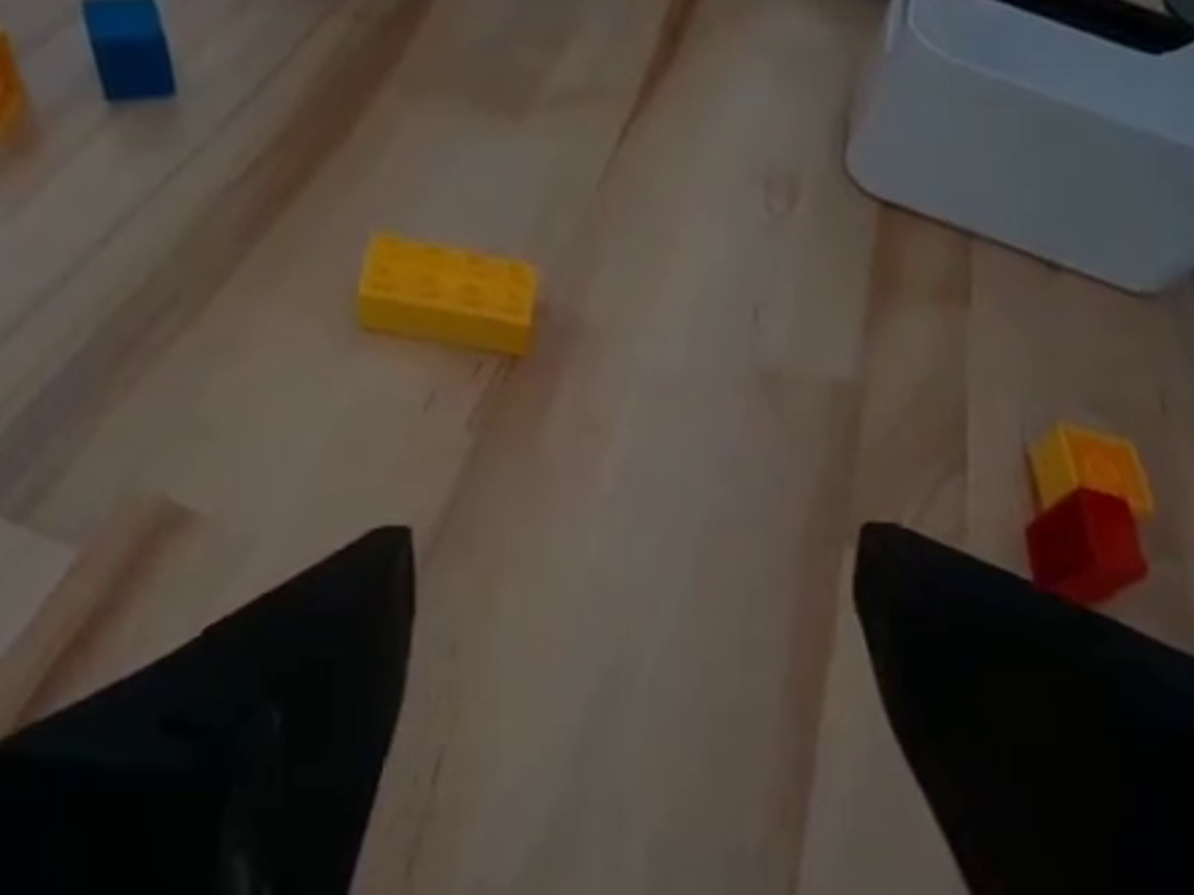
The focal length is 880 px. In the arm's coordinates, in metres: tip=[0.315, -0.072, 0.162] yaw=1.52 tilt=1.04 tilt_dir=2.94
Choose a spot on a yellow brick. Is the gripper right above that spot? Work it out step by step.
Yellow brick: at (446, 295)
Going straight down, the gripper lands at: (459, 859)
Gap right in the picture ~ -0.022 m
Gap up in the picture ~ 0.184 m
Picture right, in the arm's axes = (cos(yaw), sin(yaw)) = (cos(1.52), sin(1.52)) = (0.051, 0.999)
Picture up, in the arm's axes = (-sin(yaw), cos(yaw)) = (-0.999, 0.051)
Move = gap right * picture right + gap up * picture up = -0.022 * (0.051, 0.999) + 0.184 * (-0.999, 0.051) = (-0.185, -0.013) m
New position = tip + move = (0.315, -0.072) + (-0.185, -0.013) = (0.130, -0.085) m
Length of the move = sqrt((-0.185)**2 + (-0.013)**2) = 0.185 m
Lined up (within 0.02 m)? 0.185 >= 0.02, so no
